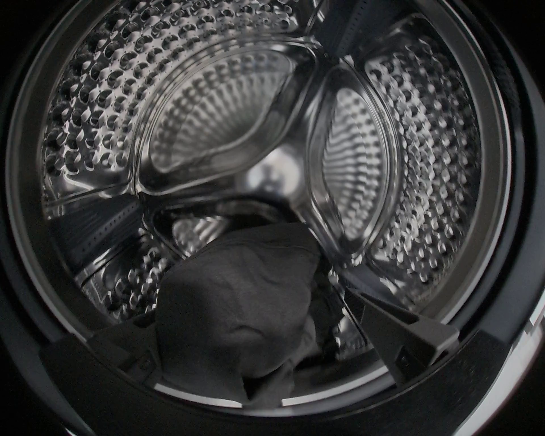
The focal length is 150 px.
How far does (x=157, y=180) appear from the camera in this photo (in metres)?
0.21

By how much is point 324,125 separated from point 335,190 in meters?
0.11

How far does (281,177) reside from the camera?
20.4 cm

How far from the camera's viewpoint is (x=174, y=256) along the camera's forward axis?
0.26 meters

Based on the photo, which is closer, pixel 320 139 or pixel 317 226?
pixel 320 139

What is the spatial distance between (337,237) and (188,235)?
0.973 ft

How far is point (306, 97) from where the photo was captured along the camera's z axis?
0.602 feet

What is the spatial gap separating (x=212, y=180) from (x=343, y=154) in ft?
0.74

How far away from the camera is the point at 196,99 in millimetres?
195

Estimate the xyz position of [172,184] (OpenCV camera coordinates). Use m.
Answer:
(-0.166, -0.056, 0.215)

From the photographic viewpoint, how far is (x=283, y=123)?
18.4cm

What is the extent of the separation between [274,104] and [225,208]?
0.581 feet

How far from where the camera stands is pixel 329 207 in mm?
249

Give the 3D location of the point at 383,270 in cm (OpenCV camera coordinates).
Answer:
(22.2, 10.5, 24.1)

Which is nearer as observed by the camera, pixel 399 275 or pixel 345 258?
pixel 399 275

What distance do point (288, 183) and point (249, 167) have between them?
0.06m

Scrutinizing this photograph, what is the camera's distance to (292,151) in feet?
0.63

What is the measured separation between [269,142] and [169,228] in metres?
0.23

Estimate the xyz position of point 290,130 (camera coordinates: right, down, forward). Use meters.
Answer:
(0.026, -0.121, 0.185)

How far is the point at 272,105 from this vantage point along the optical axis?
0.18 meters
